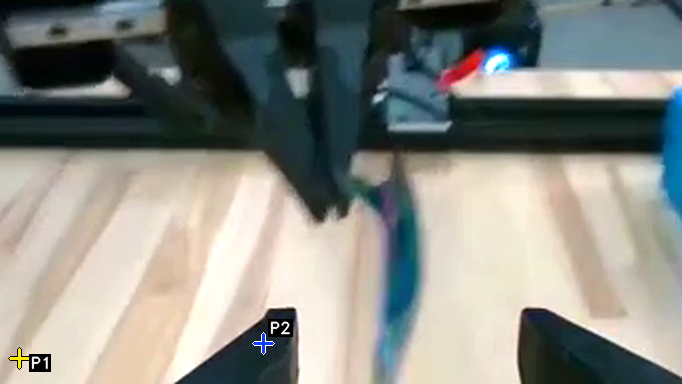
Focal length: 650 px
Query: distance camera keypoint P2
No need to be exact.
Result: 9 cm
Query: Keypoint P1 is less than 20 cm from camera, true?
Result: Nope
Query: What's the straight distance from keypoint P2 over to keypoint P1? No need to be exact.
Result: 34 cm
